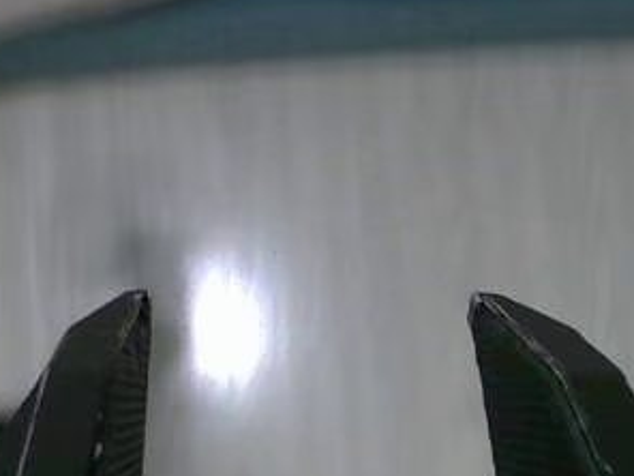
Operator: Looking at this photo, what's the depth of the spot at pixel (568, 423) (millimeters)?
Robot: Approx. 85 millimeters.
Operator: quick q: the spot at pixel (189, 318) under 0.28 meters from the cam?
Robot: No.
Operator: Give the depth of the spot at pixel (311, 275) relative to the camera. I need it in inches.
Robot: Approx. 27.6 inches.
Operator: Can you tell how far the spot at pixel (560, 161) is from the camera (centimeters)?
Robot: Approx. 74.4 centimeters.
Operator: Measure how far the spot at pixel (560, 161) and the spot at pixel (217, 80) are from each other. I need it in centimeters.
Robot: Approx. 29.6 centimeters.
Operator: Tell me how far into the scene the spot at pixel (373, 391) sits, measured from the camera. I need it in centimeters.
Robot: Approx. 70.2 centimeters.
